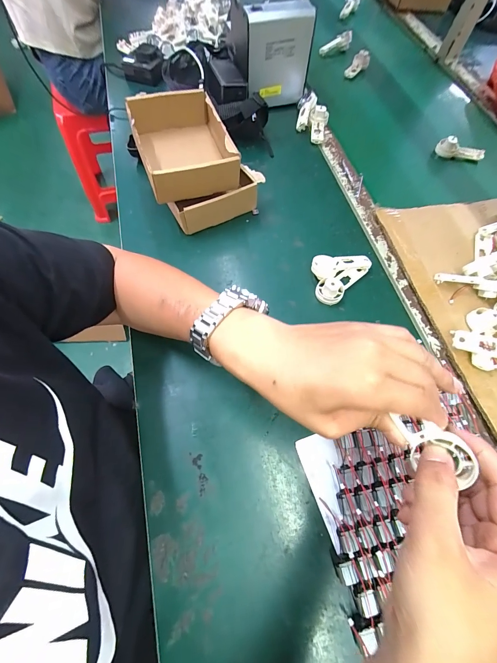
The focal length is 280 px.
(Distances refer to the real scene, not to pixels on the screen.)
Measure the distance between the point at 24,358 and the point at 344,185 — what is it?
557mm

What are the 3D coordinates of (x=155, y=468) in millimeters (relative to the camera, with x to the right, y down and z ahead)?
(-109, 160, 332)

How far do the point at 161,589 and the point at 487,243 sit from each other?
0.66 m

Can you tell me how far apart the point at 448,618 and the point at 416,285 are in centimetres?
38.6

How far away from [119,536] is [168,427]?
0.12m

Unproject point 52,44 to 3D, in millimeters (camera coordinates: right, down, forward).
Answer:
(-577, -841, 835)

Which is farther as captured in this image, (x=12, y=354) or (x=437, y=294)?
(x=437, y=294)

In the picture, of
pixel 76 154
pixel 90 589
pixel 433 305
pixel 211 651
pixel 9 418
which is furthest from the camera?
pixel 76 154

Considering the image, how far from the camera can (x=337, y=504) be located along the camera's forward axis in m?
0.31

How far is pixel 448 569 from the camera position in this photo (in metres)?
0.15

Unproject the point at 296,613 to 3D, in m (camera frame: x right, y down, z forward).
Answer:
(0.048, 0.283, 0.285)

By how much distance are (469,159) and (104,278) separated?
2.426 feet

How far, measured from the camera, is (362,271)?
43.9 centimetres

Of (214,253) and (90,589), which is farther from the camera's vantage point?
(214,253)

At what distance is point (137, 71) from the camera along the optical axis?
62.4 centimetres

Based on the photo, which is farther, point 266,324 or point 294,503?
point 294,503

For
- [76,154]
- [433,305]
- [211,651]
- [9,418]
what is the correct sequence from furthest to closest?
1. [76,154]
2. [433,305]
3. [211,651]
4. [9,418]

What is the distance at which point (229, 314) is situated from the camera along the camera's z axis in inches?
9.91

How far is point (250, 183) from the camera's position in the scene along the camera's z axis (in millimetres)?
451

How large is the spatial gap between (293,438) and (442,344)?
25.0 centimetres

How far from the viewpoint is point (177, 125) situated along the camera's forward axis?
491 mm

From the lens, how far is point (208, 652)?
0.894 feet

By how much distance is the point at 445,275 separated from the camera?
416 mm
